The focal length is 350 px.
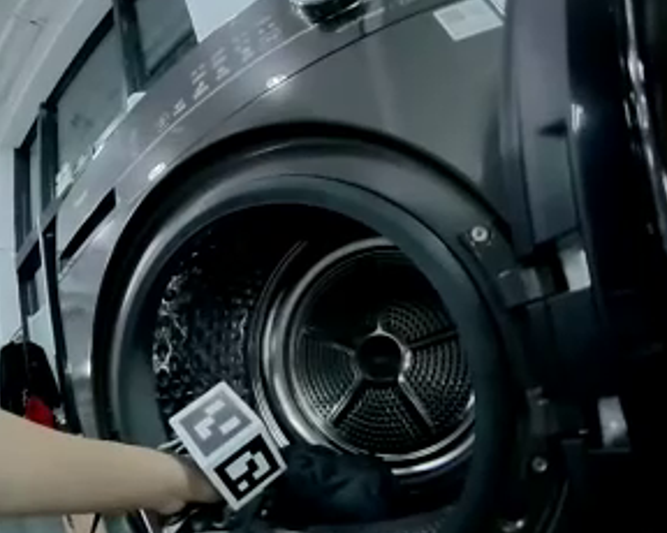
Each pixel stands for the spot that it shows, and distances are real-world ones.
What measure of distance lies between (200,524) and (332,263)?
0.571 metres

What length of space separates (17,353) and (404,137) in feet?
11.061

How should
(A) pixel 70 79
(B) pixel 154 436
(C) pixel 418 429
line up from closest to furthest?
(B) pixel 154 436 → (C) pixel 418 429 → (A) pixel 70 79

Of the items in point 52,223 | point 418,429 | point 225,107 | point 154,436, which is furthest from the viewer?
point 52,223

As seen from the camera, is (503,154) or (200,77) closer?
(503,154)

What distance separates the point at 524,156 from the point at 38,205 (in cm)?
445.8

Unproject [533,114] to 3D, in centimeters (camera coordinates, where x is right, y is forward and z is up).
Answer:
(8.8, 15.0, 6.8)

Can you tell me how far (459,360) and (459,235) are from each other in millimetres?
480

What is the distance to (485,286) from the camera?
0.215 m

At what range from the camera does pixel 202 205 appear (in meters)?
0.316

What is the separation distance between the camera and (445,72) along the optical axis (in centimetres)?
23.4

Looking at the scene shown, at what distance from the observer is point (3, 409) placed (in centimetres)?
183.0

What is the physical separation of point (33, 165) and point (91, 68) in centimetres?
158.6

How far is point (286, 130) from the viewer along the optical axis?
0.277m

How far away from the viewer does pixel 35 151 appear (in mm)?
3584

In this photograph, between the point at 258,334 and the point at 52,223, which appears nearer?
the point at 258,334

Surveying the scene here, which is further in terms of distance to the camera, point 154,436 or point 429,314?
point 429,314

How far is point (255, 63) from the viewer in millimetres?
292

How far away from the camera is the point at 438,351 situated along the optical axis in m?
0.658

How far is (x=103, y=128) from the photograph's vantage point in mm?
2780

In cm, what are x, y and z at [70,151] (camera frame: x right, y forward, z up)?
(-264.3, 307.6, 137.6)

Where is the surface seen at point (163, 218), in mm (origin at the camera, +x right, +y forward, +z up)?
(-170, 335, 55)

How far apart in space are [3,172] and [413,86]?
5504mm
